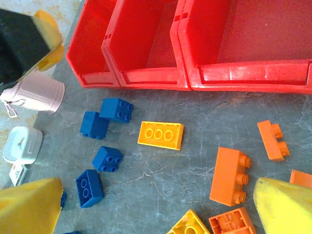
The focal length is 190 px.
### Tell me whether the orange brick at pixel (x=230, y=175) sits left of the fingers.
No.

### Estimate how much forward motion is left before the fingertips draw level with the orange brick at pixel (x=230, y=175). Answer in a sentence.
The gripper's remaining advance to be level with the orange brick at pixel (x=230, y=175) is 2.3 in.

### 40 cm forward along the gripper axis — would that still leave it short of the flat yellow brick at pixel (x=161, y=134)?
No.

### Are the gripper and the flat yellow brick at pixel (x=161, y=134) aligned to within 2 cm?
No.

